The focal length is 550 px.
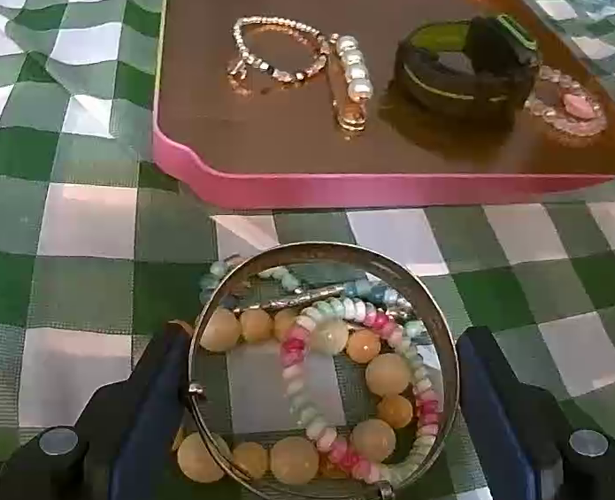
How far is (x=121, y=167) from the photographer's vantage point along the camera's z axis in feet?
0.62

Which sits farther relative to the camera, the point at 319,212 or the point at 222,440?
the point at 319,212

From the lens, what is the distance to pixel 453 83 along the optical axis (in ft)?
0.78

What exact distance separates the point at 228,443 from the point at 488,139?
7.40 inches

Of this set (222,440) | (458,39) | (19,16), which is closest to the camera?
(222,440)

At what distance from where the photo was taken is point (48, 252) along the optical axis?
6.31 inches

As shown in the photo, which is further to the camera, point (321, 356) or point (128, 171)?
point (128, 171)

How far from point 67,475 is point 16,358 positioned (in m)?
0.08

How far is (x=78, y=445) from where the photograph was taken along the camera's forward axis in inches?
3.02

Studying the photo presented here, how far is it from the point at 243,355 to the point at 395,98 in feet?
0.52

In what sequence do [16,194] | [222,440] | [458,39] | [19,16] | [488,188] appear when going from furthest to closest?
[458,39]
[19,16]
[488,188]
[16,194]
[222,440]

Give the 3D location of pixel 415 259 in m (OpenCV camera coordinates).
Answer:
(0.039, 0.004, 0.193)

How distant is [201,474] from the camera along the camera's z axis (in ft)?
0.42

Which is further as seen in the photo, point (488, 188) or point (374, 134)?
point (374, 134)

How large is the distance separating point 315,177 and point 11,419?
125mm

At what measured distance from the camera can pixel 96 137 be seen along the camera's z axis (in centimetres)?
19.4

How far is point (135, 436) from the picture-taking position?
8.3 centimetres

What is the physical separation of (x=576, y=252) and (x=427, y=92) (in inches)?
4.01

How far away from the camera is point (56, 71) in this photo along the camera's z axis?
0.684 ft

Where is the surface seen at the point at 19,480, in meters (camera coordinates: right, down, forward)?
(-0.042, 0.035, 0.067)

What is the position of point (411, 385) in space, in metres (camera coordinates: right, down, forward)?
(0.030, 0.040, 0.156)

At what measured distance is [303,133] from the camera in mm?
226

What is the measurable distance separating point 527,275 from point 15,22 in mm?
265
